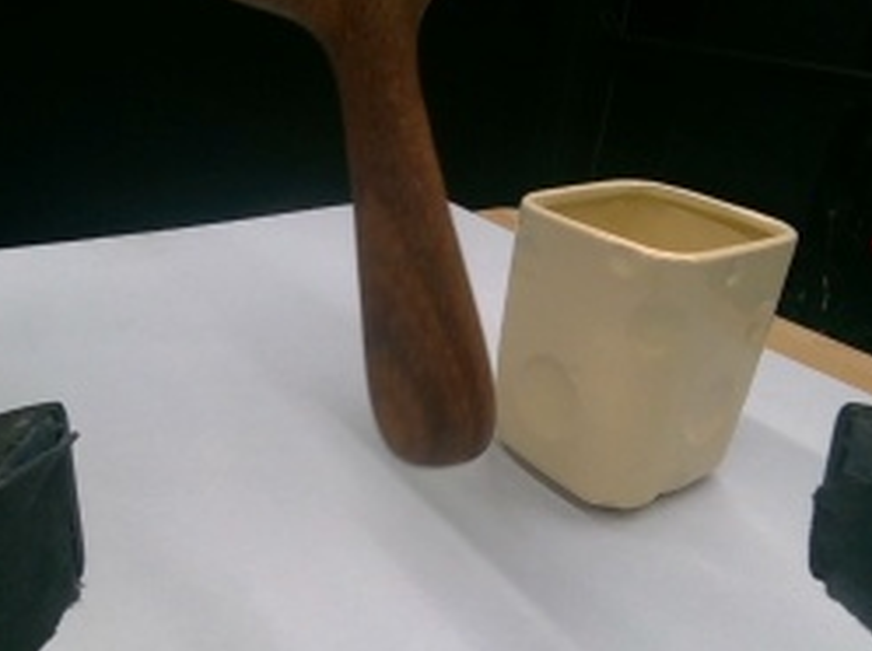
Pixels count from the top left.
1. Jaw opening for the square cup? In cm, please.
9.7 centimetres
